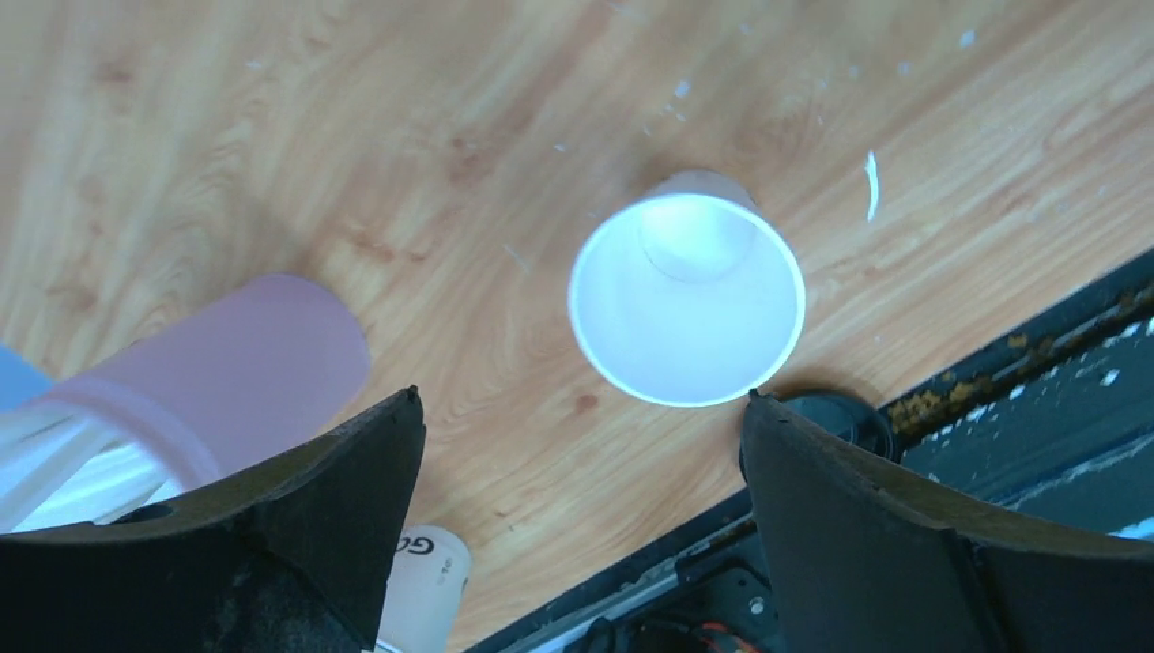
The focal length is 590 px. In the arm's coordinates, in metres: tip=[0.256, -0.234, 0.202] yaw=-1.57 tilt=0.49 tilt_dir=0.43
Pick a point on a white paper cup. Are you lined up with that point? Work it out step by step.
White paper cup: at (686, 289)
Spot straight below the gripper: (660, 214)
Gap right in the image ≈ 0.018 m
Gap up in the image ≈ -0.040 m
Image right, in the arm's axes = (cos(yaw), sin(yaw)) = (cos(-1.57), sin(-1.57)) = (0.001, -1.000)
Image up, in the arm's axes = (-sin(yaw), cos(yaw)) = (1.000, 0.001)
Move = gap right * image right + gap up * image up = 0.018 * (0.001, -1.000) + (-0.040) * (1.000, 0.001) = (-0.040, -0.018) m
Goal = tip + move = (0.256, -0.234) + (-0.040, -0.018) = (0.216, -0.252) m
Length of the move = sqrt((-0.040)^2 + (-0.018)^2) = 0.044 m
Lined up (within 0.02 m)? 0.044 >= 0.02, so no
